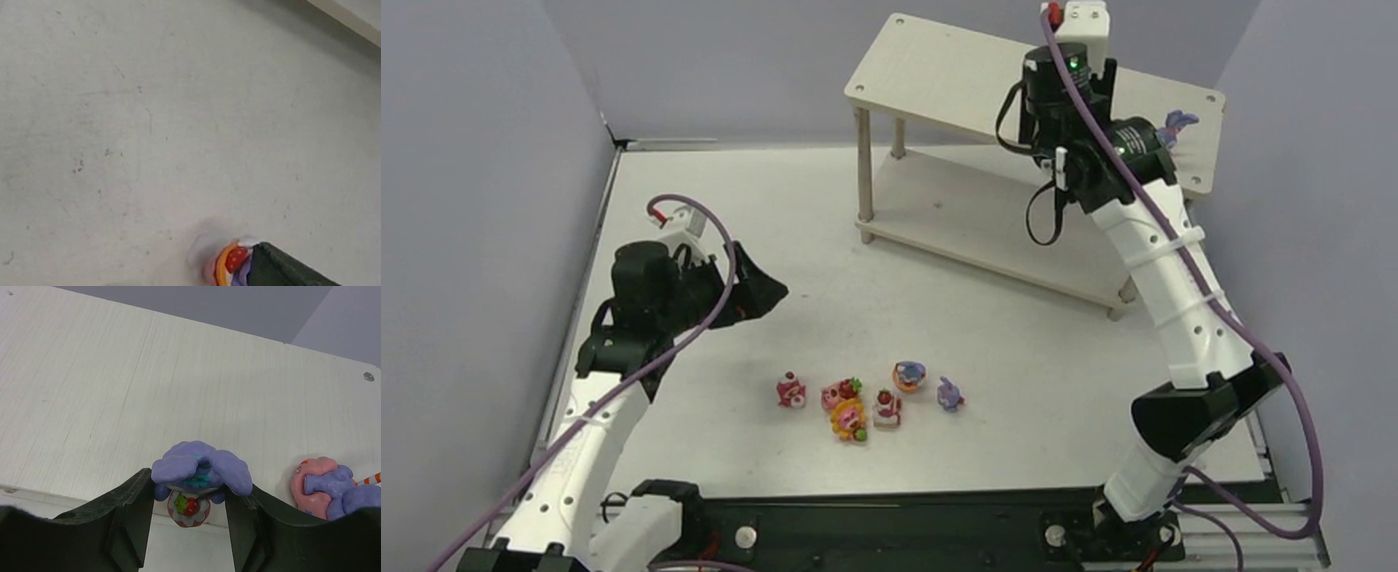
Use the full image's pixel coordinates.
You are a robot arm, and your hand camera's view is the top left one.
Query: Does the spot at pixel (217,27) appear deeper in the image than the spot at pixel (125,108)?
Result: yes
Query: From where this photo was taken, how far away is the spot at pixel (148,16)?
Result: It's roughly 42.1 centimeters from the lens.
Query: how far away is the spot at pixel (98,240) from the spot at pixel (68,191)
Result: Best guess: 4.0 centimeters.
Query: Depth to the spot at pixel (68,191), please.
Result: Close to 35.2 centimeters.
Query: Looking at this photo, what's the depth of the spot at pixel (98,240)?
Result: The depth is 36.0 centimeters.
